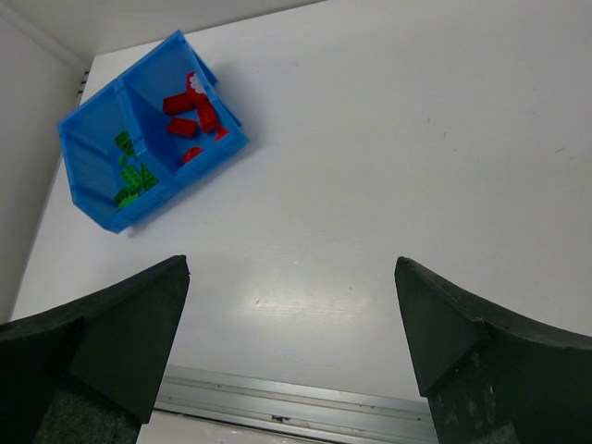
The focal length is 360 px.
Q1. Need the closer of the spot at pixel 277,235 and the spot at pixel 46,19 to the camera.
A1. It's the spot at pixel 277,235.

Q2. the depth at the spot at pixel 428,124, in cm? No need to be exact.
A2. About 56 centimetres from the camera.

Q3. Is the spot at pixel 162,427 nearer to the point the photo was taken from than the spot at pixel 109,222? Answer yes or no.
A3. yes

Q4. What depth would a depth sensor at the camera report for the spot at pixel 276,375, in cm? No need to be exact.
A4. Maybe 52 centimetres.

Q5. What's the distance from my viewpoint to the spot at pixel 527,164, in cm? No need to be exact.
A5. The depth is 49 centimetres.

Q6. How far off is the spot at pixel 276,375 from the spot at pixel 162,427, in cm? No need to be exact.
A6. Just about 20 centimetres.

